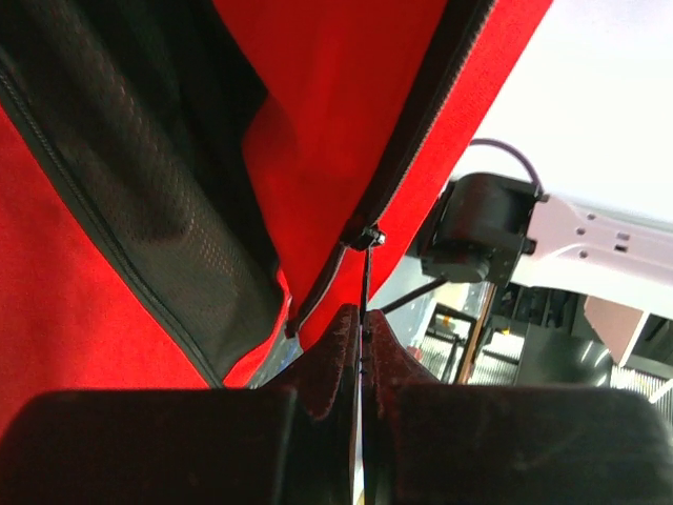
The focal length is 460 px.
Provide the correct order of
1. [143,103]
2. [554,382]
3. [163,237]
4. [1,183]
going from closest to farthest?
[1,183], [143,103], [163,237], [554,382]

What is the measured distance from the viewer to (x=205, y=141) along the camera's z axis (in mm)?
192

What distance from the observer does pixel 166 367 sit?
214 mm

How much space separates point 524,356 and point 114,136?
3987mm

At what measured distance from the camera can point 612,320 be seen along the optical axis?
3.130 feet

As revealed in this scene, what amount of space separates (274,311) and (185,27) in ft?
0.549

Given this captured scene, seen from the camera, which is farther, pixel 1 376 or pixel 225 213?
pixel 225 213

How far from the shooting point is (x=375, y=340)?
0.103 m

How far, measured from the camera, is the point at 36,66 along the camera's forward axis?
0.131m

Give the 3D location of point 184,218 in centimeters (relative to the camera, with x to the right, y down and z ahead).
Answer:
(-5.7, -1.3, 17.6)

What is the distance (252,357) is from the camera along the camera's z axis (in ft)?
0.966

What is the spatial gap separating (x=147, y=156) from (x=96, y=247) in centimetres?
4.0

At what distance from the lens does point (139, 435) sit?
33 millimetres

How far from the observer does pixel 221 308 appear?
0.241 m

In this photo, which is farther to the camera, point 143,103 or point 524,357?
point 524,357

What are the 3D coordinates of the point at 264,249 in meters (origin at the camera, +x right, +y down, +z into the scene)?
(-0.038, -0.001, 0.243)

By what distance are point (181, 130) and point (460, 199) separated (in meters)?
0.245
